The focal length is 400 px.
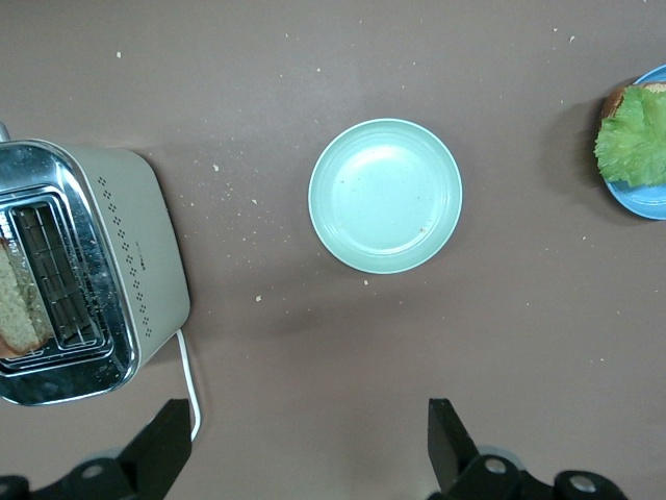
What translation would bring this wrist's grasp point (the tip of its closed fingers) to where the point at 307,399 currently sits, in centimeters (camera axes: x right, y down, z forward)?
(-3.3, 15.3, 43.3)

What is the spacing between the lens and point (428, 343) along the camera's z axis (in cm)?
58.6

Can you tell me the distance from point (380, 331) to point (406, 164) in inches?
9.32

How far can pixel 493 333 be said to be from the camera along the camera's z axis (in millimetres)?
586

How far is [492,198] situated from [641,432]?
45.0cm

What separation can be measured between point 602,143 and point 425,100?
0.221 metres

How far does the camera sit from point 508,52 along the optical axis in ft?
1.673

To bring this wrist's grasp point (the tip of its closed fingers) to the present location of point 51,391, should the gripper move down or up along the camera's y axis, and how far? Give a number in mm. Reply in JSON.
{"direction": "down", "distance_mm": 70}

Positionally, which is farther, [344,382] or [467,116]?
[344,382]

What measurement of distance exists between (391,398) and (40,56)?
650mm

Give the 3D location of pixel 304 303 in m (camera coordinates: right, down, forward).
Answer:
(-0.045, 0.069, 0.568)

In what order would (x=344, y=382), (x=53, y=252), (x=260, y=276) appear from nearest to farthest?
(x=53, y=252), (x=260, y=276), (x=344, y=382)

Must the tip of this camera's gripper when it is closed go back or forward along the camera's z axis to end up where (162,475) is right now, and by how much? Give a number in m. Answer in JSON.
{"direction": "back", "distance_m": 0.038}

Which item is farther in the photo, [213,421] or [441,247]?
[213,421]

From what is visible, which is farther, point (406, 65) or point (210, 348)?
point (210, 348)

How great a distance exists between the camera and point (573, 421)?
0.619m

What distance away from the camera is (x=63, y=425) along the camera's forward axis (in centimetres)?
59.4

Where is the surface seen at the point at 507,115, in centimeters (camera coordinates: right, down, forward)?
(22.4, -18.2, 52.5)

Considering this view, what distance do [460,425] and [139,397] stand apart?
0.587 meters

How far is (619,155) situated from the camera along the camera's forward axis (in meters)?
0.484

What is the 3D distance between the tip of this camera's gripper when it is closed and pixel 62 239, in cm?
31.2

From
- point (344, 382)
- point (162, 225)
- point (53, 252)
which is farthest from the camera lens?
point (344, 382)

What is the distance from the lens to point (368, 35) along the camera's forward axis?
1.644 ft

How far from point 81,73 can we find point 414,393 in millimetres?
622

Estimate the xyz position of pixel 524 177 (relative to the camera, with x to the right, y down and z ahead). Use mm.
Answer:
(255, -104, 542)

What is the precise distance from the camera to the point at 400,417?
1.995 ft

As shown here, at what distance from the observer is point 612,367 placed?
0.603 m
